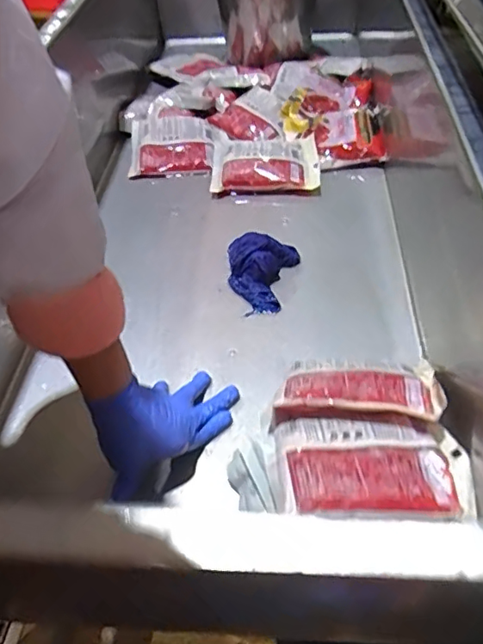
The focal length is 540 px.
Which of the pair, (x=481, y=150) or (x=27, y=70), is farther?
(x=481, y=150)

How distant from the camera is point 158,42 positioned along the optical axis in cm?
124.6

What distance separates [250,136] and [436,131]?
0.309m

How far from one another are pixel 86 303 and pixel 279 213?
0.431 metres

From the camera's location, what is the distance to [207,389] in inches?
23.46

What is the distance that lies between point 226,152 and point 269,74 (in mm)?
248

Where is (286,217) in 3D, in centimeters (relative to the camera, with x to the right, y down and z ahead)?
(6.5, -15.2, 79.1)

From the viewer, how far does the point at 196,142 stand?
3.014 feet

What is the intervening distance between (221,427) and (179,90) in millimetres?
727

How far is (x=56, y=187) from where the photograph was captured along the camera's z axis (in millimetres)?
363

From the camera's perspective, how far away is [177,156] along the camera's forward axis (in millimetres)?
910

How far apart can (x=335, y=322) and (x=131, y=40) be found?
92.3 centimetres

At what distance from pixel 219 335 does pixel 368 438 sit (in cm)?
24.9

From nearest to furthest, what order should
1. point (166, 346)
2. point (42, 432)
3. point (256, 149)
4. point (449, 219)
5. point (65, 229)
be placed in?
point (65, 229) < point (42, 432) < point (166, 346) < point (449, 219) < point (256, 149)

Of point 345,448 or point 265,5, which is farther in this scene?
point 265,5

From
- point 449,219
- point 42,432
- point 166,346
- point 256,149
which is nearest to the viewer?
point 42,432

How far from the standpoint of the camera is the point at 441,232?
0.725 meters

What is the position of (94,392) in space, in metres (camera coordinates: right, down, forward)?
(-0.123, 0.059, 0.453)

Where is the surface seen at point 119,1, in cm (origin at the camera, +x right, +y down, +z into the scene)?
(-27.2, -71.4, 121.3)

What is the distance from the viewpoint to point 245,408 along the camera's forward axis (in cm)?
58.3

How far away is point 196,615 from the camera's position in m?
0.433

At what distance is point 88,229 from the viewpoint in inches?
15.92

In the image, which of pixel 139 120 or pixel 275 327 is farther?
pixel 139 120
